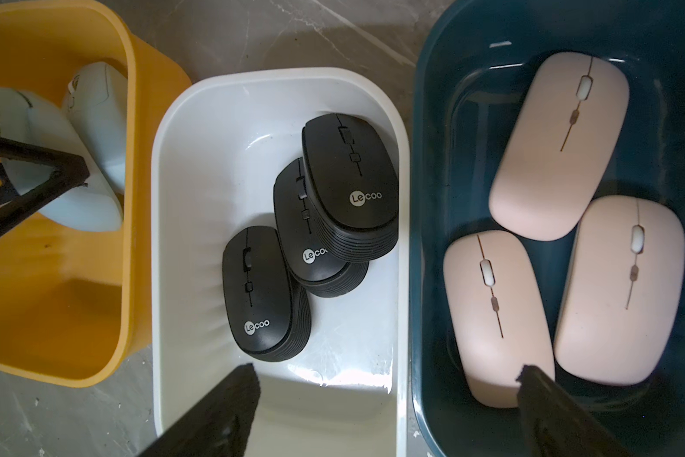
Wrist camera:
[INFO] fingertip proximity the black mice near (266, 301) or the white bin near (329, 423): The black mice.
